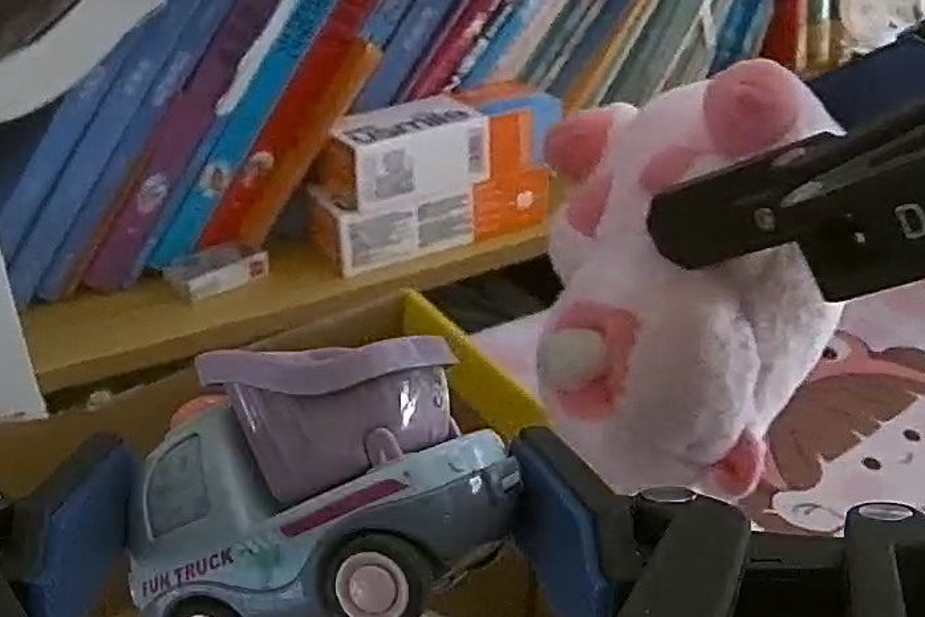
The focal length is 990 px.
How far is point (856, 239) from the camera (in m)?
0.142
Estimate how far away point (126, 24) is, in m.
0.495
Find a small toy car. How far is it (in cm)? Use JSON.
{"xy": [320, 496], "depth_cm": 12.2}
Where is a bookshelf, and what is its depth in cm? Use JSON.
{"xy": [84, 340], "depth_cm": 54.1}
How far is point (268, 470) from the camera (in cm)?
12.8
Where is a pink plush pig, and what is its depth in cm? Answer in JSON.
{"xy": [666, 370], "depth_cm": 20.9}
